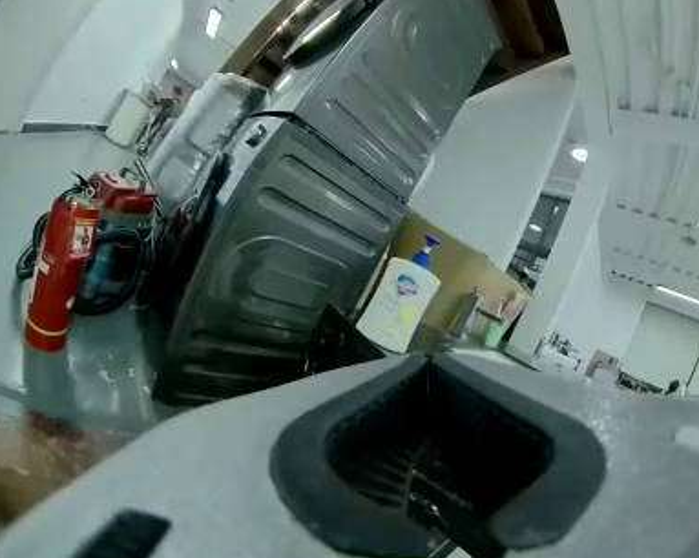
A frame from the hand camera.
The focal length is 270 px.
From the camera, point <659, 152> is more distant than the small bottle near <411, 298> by 84.6 cm.
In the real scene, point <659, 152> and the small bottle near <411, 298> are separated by 299.5 cm, point to point.
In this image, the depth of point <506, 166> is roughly 144.5 cm.
